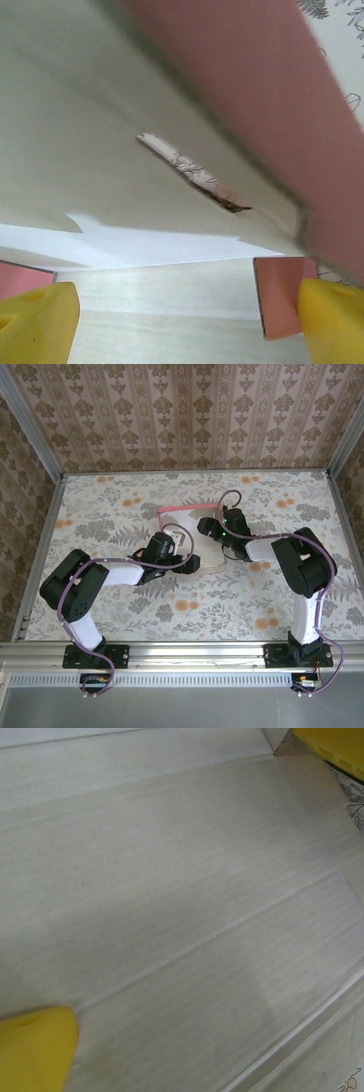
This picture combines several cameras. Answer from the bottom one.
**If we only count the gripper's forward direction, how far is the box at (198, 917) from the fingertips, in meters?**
0.042 m along the approach axis.

